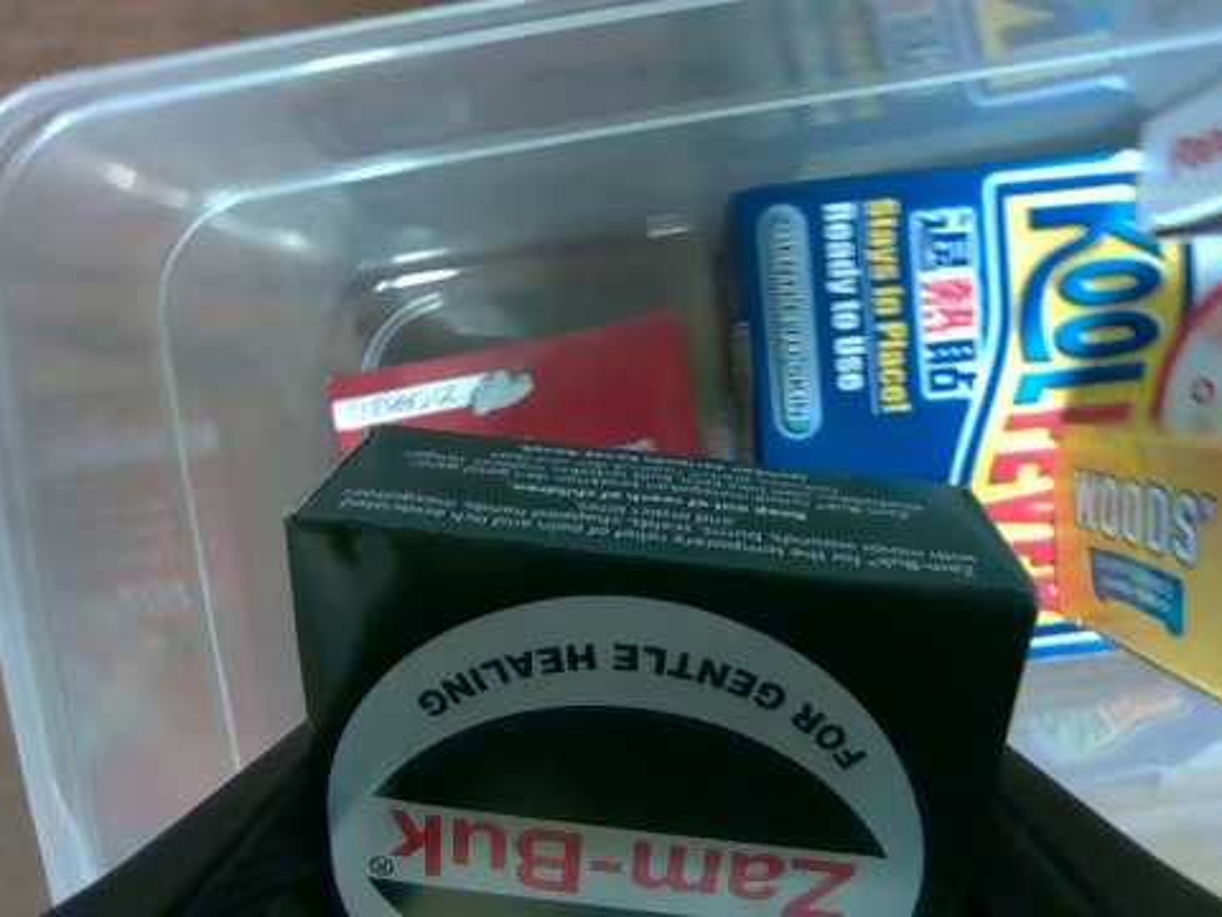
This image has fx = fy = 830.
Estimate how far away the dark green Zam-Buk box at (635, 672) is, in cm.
6.8
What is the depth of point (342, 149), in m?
0.116
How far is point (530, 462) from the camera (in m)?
0.080
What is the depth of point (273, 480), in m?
0.198
